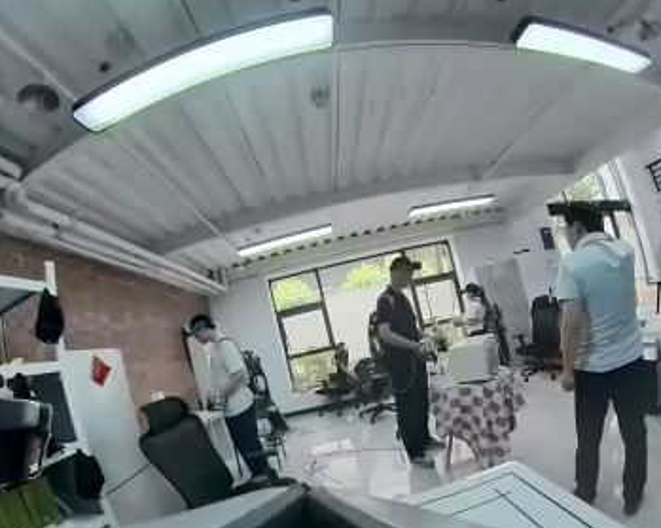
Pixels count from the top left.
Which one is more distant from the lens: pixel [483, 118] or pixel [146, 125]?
pixel [483, 118]
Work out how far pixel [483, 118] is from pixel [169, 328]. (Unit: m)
4.21
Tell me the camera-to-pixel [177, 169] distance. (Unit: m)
2.31
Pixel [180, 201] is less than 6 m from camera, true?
yes
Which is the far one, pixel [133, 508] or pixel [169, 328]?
pixel [169, 328]
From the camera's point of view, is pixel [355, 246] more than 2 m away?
yes
